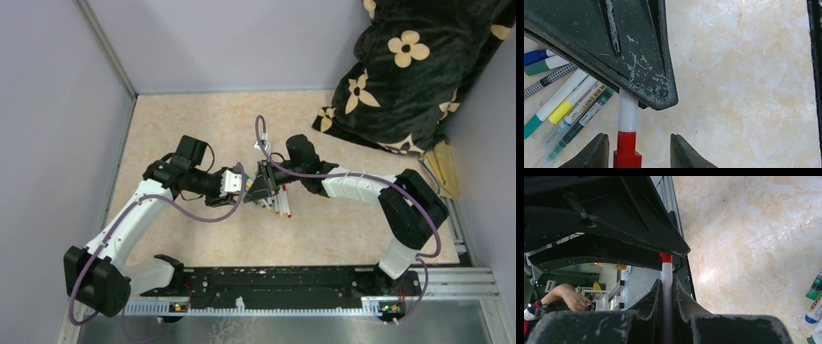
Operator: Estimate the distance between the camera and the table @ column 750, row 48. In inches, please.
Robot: Approximately 12 inches.
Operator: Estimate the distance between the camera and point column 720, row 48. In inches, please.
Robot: Approximately 12 inches.
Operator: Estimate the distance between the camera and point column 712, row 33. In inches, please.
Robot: Approximately 12 inches.
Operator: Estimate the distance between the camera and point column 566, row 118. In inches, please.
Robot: Approximately 12 inches.
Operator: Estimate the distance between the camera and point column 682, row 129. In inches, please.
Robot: Approximately 12 inches.
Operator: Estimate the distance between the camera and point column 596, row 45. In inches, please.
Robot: Approximately 5 inches.
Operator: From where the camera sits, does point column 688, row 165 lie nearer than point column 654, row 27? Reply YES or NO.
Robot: YES.
